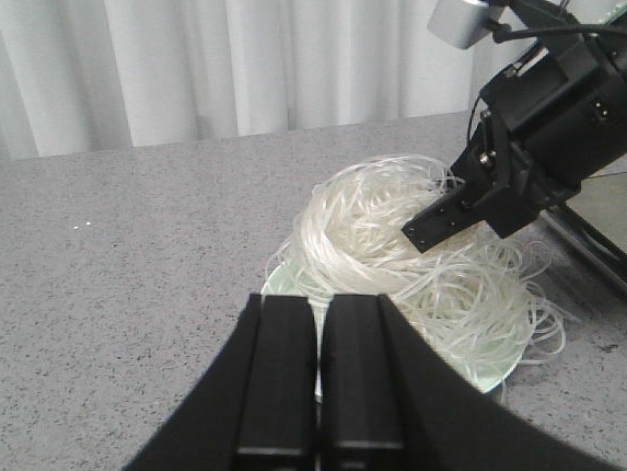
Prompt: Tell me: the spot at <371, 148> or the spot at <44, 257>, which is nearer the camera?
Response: the spot at <44, 257>

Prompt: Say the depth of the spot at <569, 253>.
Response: 17.4 in

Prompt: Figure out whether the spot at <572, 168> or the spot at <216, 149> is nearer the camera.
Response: the spot at <572, 168>

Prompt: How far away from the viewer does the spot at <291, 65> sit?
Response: 26.8 in

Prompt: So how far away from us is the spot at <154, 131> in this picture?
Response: 26.6 in

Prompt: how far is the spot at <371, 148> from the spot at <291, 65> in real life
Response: 6.1 in

